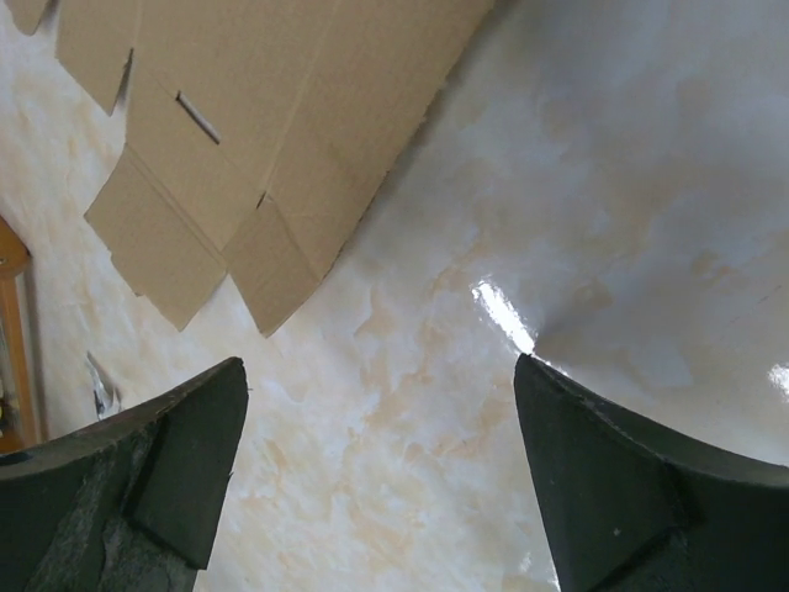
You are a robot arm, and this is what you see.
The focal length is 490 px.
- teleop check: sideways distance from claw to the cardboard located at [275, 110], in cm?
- From here, 4.0 cm left.
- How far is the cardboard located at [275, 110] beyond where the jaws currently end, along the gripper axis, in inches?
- 3.5 in forward.
